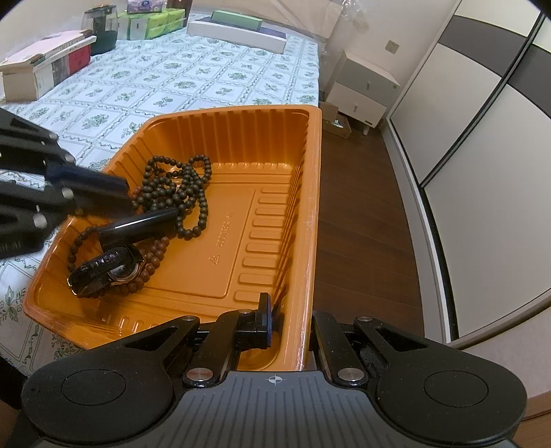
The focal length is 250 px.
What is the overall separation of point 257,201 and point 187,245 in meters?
0.081

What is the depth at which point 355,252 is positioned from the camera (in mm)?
1070

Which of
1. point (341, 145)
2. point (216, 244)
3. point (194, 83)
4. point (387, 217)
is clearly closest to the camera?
point (216, 244)

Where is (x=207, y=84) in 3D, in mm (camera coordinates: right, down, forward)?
(-146, -333, 474)

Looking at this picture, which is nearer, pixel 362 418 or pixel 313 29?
pixel 362 418

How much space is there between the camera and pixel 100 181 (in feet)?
0.478

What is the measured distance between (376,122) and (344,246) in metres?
1.095

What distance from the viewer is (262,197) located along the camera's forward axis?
0.844 ft

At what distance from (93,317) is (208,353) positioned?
0.183 meters

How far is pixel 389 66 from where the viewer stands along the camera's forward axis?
1.518m

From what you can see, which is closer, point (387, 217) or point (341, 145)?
point (387, 217)

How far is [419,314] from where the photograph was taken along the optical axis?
0.986 m

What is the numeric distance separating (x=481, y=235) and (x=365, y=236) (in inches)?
21.35

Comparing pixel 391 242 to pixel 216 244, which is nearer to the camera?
pixel 216 244

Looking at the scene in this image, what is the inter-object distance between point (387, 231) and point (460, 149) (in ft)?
1.956

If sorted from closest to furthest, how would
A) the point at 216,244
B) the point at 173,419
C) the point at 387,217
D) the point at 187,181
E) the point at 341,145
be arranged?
the point at 173,419, the point at 216,244, the point at 187,181, the point at 387,217, the point at 341,145

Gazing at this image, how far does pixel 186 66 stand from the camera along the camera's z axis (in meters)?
0.514

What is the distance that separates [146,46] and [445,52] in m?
1.763

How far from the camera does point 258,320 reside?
0.099 m

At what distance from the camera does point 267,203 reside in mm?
252

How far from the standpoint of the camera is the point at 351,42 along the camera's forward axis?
4.664 ft

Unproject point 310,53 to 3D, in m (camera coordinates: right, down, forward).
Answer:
(0.156, -0.826, 0.932)

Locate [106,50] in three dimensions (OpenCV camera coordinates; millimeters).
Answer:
(-514, -570, 496)
